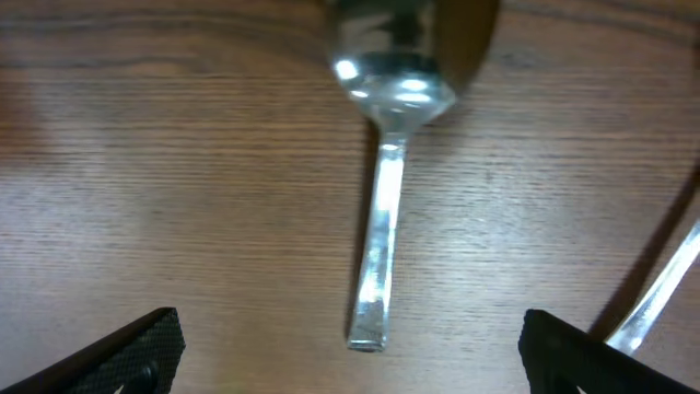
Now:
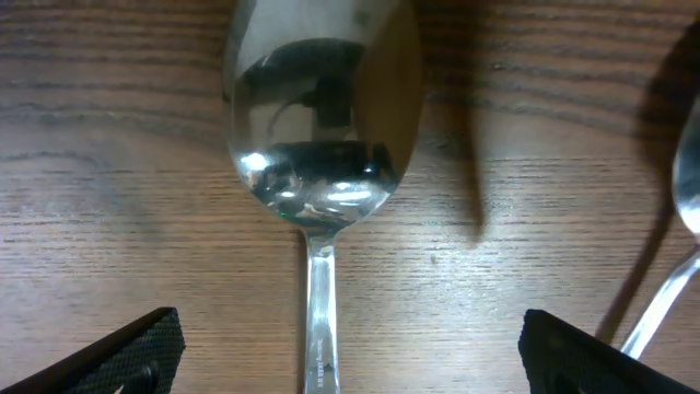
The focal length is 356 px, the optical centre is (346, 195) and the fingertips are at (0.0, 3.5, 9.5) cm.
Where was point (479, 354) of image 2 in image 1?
[522, 277]
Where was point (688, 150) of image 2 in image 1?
out of view
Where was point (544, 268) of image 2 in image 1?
[592, 188]
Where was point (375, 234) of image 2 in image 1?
[438, 147]
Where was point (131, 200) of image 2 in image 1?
[219, 106]
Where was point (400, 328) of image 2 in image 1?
[450, 247]
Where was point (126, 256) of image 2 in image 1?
[207, 163]
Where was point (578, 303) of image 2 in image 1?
[622, 227]
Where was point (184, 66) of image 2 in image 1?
out of view
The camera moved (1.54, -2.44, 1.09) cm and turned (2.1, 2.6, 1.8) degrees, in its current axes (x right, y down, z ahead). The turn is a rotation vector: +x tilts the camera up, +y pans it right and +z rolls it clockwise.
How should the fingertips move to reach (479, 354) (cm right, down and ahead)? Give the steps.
Match in image 1: (522, 277)
Lens distortion: small
Corrected for the turn = (522, 277) rotated by (-2.1, -2.6, -1.8) degrees = (506, 284)
Shift in y = 284 - 354 = -70 px
Pixels from centre = 284 - 195 = 89 px
Depth = (focal length × move down - pixels from centre × move ahead) / shift = (356 × (-2.44) - 89 × 1.09) / (-70) = (-868.64 - 97.01) / (-70) = -965.65 / (-70) = 13.8 cm
Right of the camera = (x - centre x) × depth / focal length = (479 - 346) × 13.8 / 356 = 5.2 cm
Down from the camera = (y - centre y) × depth / focal length = (354 - 195) × 13.8 / 356 = 6.2 cm
Offset = (right, down, depth) - fingertips = (5.2, 6.2, 13.8) - (0.0, 3.5, 9.5) = (5.2, 2.7, 4.3) cm
Between the fingers? no
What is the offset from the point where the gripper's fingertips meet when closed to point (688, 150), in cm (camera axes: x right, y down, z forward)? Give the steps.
Match in image 1: out of view, so can't triangulate
Estimated depth ≈ 8.8 cm
Right of the camera = (x - centre x) × depth / focal length = (688 - 346) × 8.8 / 356 = 8.5 cm
Down from the camera = (y - centre y) × depth / focal length = (150 - 195) × 8.8 / 356 = -1.1 cm
Offset = (right, down, depth) - fingertips = (8.5, -1.1, 8.8) - (0.0, 3.5, 9.5) = (8.5, -4.6, -0.7) cm
Between the fingers? no
